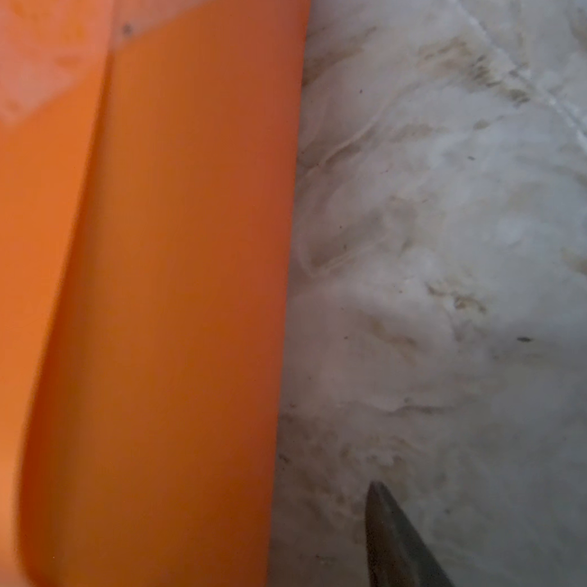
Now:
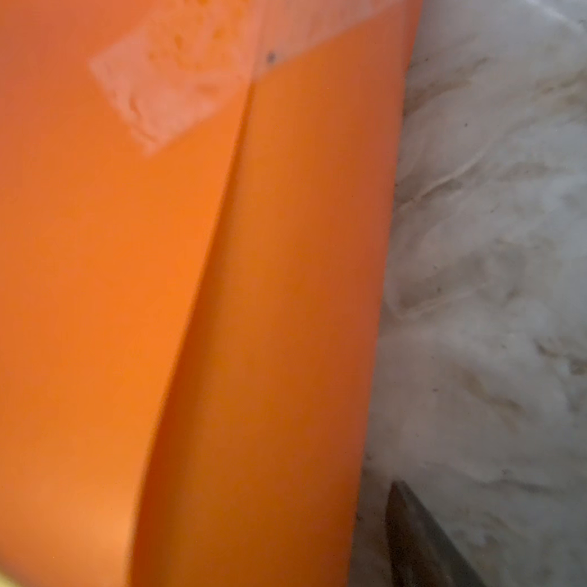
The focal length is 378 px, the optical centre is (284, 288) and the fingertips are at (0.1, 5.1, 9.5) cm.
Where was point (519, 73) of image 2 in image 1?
[404, 40]
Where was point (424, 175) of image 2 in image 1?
[327, 141]
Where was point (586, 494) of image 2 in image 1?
[470, 407]
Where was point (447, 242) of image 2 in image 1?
[350, 202]
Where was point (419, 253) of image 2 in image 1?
[326, 214]
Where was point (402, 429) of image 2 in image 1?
[319, 376]
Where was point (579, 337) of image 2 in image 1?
[461, 276]
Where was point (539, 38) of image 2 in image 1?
[419, 7]
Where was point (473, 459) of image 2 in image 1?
[380, 393]
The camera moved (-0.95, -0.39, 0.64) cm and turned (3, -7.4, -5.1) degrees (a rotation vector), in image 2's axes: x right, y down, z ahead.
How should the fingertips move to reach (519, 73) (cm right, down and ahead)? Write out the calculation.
Match in image 1: (404, 40)
Lens distortion: small
With the camera's turn undone = (404, 40) rotated by (-3, 7.4, 5.1) degrees = (477, 69)
Disparity in x = 477 − 519 = -42 px
Pixels from centre = 477 − 284 = 193 px
Depth = (focal length × move right − pixels from centre × move ahead) / disparity = (378 × (-0.95) − 193 × 0.64) / (-42) = (-359.1 − 123.52) / (-42) = -482.62 / (-42) = 11.5 cm
Right of the camera ≈ 7.2 cm
Down from the camera ≈ -6.1 cm
From the fingertips = (right, down, depth) − fingertips = (7.2, -6.1, 11.5) − (0.1, 5.1, 9.5) = (7.1, -11.2, 2.0) cm
Between the fingers? no
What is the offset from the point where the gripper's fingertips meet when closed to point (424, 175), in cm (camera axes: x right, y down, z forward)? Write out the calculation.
Match in image 1: (327, 141)
Lens distortion: small
With the camera's turn undone = (327, 141) rotated by (-3, 7.4, 5.1) degrees = (388, 167)
Disparity in x = 388 − 424 = -36 px
Pixels from centre = 388 − 284 = 104 px
Depth = (focal length × move right − pixels from centre × move ahead) / disparity = (378 × (-0.95) − 104 × 0.64) / (-36) = (-359.1 − 66.56) / (-36) = -425.66 / (-36) = 11.8 cm
Right of the camera ≈ 4.4 cm
Down from the camera ≈ -3.3 cm
From the fingertips = (right, down, depth) − fingertips = (4.4, -3.3, 11.8) − (0.1, 5.1, 9.5) = (4.3, -8.4, 2.3) cm
Between the fingers? no
